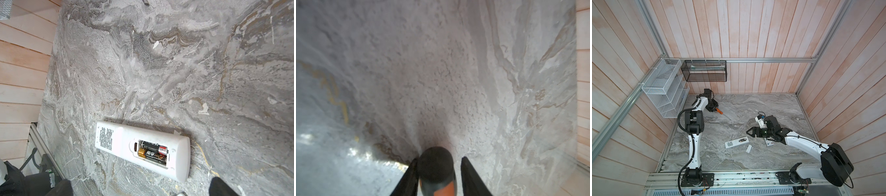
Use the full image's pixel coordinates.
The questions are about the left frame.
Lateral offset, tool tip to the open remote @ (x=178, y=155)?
Just about 0.046 m right.
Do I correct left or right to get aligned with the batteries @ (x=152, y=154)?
Right.
